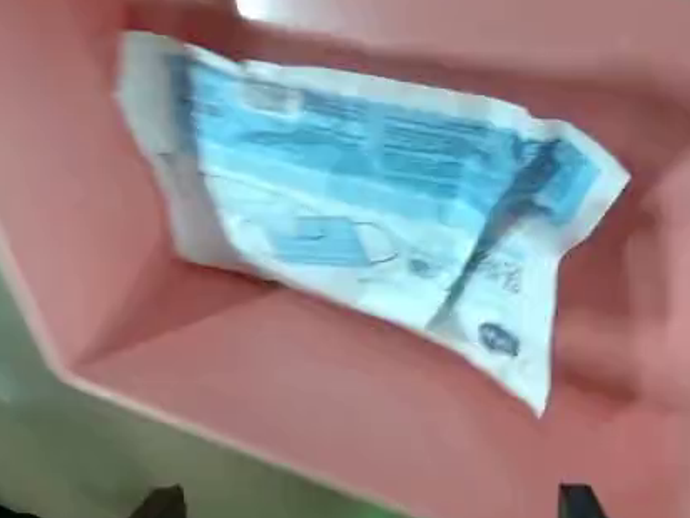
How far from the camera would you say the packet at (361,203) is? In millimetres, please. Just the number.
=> 288
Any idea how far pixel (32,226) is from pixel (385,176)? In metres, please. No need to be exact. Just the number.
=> 0.16
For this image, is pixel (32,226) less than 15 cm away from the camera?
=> no
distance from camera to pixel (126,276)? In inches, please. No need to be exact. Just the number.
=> 14
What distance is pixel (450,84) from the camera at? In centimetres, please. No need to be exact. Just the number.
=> 26
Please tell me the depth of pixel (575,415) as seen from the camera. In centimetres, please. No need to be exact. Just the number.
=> 32
